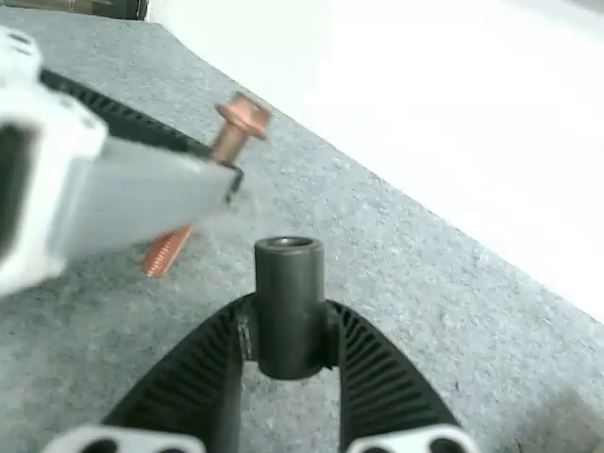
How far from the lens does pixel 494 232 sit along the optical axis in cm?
43.8

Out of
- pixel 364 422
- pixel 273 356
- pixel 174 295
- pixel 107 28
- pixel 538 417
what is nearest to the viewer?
pixel 364 422

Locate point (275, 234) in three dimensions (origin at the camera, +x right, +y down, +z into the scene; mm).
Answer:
(-30, 6, 331)

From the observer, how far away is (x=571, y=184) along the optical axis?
0.388 meters

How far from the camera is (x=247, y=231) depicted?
0.320m

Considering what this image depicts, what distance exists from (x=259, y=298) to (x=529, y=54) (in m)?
0.379

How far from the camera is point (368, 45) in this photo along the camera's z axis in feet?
1.512

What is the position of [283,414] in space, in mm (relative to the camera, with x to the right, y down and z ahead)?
(-15, 93, 212)

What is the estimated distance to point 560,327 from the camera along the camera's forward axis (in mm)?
368

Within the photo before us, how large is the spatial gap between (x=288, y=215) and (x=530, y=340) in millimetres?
218

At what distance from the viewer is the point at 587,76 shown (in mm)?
361

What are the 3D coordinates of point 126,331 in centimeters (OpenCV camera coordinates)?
(-9.5, 5.4, 21.8)

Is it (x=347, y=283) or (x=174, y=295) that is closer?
(x=174, y=295)

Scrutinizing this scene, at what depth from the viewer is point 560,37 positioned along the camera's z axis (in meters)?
0.364

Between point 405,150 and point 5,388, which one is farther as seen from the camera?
point 405,150

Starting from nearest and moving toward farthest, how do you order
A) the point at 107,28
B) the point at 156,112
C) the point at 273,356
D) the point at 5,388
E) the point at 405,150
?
the point at 273,356, the point at 5,388, the point at 156,112, the point at 405,150, the point at 107,28

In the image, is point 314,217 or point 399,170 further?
point 399,170

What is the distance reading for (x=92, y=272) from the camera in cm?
24.0

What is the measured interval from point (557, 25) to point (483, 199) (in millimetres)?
165

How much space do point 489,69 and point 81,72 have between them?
0.399 meters

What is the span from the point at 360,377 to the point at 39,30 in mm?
552

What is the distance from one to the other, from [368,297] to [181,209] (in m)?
0.214

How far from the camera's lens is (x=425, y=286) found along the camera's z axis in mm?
346
